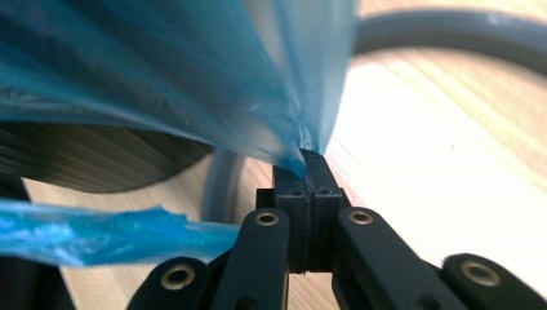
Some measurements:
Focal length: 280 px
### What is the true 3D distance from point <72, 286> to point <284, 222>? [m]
0.163 m

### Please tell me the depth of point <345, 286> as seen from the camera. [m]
0.070 m

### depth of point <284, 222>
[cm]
7.0 cm

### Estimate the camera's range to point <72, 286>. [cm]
16.3 cm

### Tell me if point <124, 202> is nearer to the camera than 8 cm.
no

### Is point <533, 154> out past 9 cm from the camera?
yes

